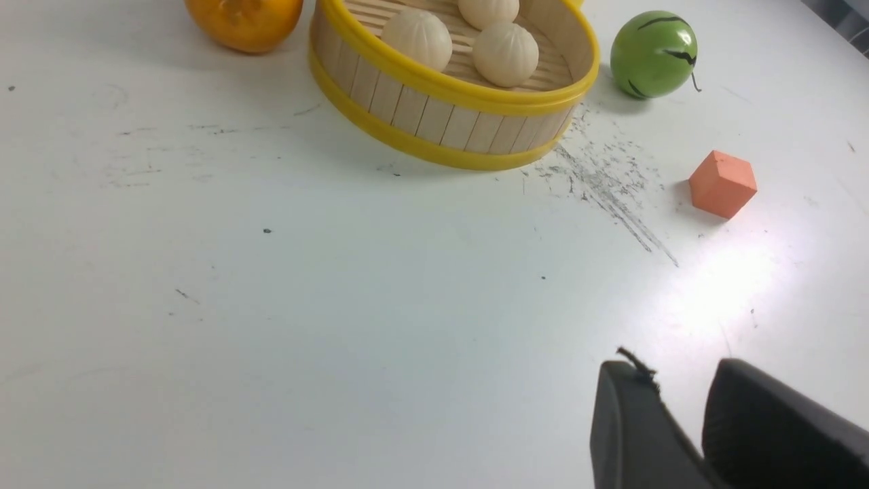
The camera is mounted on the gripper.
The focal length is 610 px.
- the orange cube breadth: 5 centimetres
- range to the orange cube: 49 centimetres
